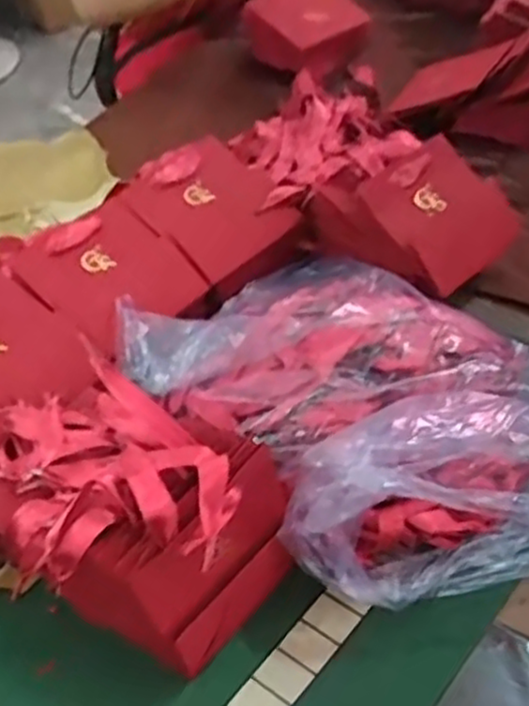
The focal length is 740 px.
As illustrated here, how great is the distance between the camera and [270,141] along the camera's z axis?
1.024 m

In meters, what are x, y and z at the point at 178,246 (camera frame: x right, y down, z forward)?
(-0.085, -0.096, 0.785)

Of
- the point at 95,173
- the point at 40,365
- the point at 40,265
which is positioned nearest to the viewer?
the point at 40,365

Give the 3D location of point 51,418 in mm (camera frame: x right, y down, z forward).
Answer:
(-169, 57, 594)

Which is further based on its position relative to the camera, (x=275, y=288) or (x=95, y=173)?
(x=95, y=173)

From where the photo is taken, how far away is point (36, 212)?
990 mm

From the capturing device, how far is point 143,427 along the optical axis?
531 millimetres

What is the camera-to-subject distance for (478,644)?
20.84 inches

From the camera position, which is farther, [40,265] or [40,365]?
[40,265]

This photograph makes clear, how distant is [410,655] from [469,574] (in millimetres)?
82

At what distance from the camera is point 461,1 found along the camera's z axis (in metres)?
1.347

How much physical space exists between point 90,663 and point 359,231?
50.0 cm

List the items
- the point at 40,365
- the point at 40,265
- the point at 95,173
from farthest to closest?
1. the point at 95,173
2. the point at 40,265
3. the point at 40,365

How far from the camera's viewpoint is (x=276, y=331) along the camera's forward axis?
0.662 metres

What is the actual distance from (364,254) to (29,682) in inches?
21.16

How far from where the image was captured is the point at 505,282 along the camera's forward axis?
81.6 cm

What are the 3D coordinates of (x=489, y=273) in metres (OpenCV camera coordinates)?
(0.243, -0.077, 0.828)

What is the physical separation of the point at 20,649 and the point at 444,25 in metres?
1.095

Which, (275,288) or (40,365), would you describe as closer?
(40,365)

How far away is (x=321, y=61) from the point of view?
1225 millimetres

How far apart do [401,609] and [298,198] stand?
464 mm

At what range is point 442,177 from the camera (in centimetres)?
80.7

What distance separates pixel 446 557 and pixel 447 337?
0.192 metres
